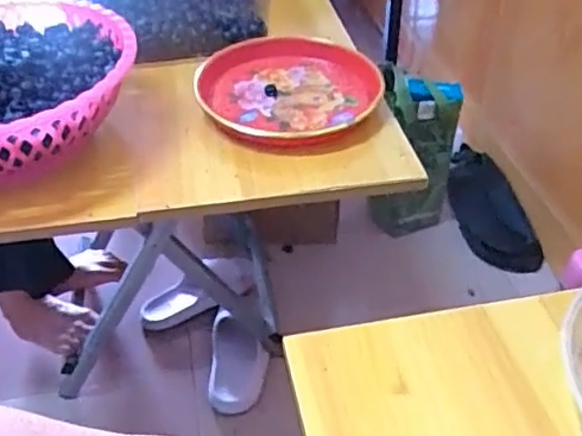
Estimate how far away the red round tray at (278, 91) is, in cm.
80.8
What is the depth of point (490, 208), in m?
1.368
